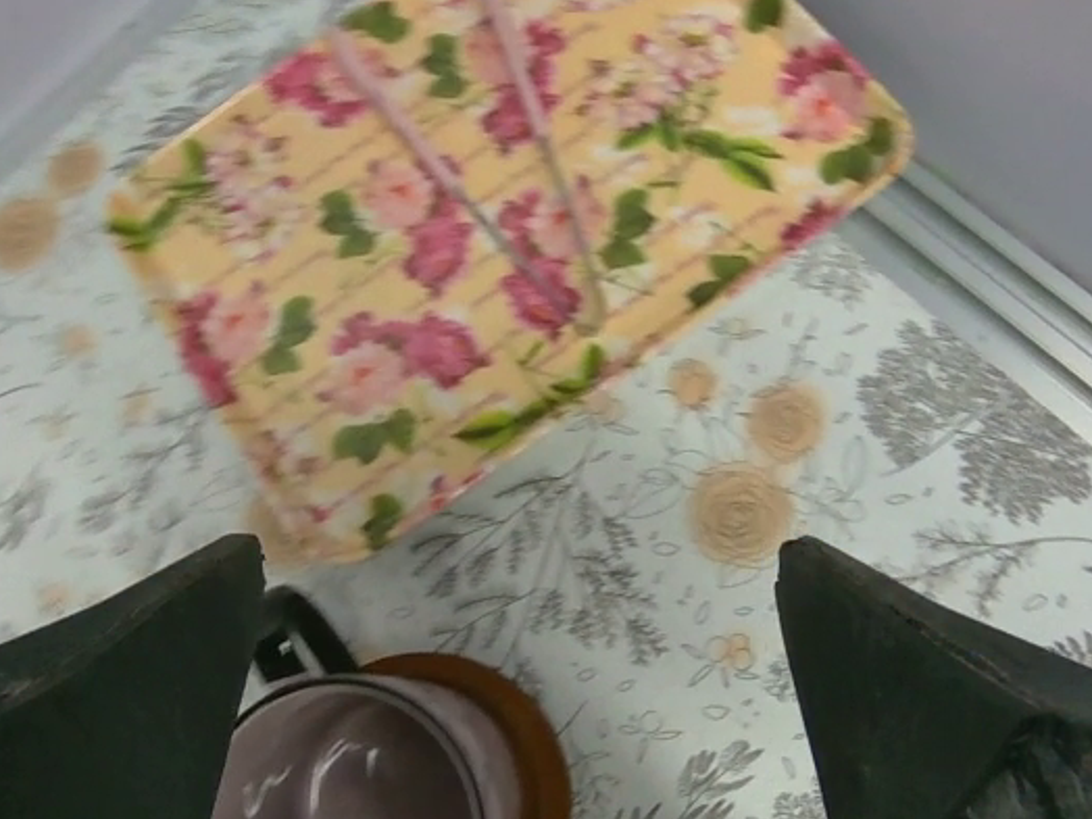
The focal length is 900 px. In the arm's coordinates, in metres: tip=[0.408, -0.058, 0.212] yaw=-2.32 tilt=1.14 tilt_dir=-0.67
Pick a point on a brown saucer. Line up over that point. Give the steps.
Brown saucer: pixel (467, 678)
Where the gripper would land: (609, 632)
Offset right in the image ≈ -0.052 m
Offset up in the image ≈ -0.017 m
Image right, in the arm's axes = (cos(yaw), sin(yaw)) = (cos(-2.32), sin(-2.32)) = (-0.681, -0.732)
Image up, in the arm's axes = (-sin(yaw), cos(yaw)) = (0.732, -0.681)
Move = offset right × image right + offset up × image up = -0.052 × (-0.681, -0.732) + (-0.017) × (0.732, -0.681) = (0.023, 0.050) m
Goal = tip + move = (0.408, -0.058) + (0.023, 0.050) = (0.431, -0.008) m
Distance to move = √(0.023² + 0.050²) = 0.055 m
Already lined up (within 0.02 m)? 0.055 ≥ 0.02, so no
